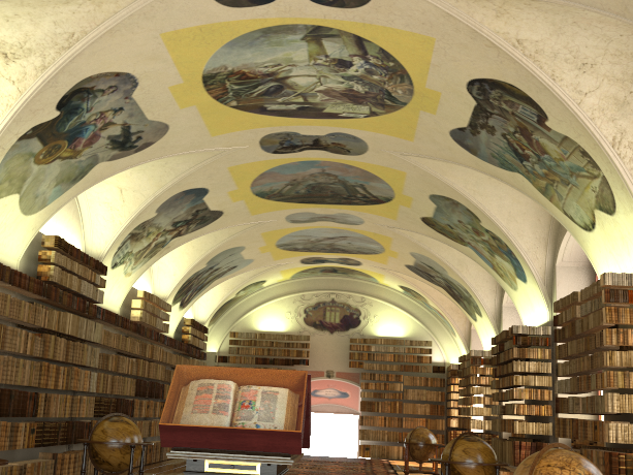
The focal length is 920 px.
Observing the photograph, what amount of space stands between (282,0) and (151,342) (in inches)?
676

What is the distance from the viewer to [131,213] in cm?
2177

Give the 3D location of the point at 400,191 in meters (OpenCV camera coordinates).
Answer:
(2.12, -1.17, 23.30)

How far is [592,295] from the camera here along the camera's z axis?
14732 mm

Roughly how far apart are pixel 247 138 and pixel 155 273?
36.3 feet

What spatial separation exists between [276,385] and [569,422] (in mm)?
8681

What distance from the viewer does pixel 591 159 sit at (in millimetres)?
14514

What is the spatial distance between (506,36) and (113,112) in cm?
709

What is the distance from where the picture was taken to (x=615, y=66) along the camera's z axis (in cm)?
1302

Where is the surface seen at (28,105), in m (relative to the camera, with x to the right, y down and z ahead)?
(-4.55, -2.08, 14.23)

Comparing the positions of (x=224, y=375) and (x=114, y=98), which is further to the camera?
(x=114, y=98)

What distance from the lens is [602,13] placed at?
1091 cm

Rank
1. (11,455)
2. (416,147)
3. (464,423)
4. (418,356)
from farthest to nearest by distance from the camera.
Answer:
(418,356)
(464,423)
(416,147)
(11,455)

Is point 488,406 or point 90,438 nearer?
point 90,438

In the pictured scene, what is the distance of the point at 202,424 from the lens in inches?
315

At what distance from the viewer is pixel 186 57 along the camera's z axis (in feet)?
49.3

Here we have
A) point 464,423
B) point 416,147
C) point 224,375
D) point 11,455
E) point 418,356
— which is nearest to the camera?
point 224,375

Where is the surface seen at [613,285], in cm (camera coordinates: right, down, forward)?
(434, 70, 1360)

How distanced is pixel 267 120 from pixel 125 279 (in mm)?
8102

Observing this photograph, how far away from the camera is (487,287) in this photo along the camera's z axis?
95.8 ft

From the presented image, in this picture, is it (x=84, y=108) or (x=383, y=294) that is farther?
(x=383, y=294)

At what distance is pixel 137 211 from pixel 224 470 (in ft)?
46.8

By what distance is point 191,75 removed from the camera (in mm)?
15837
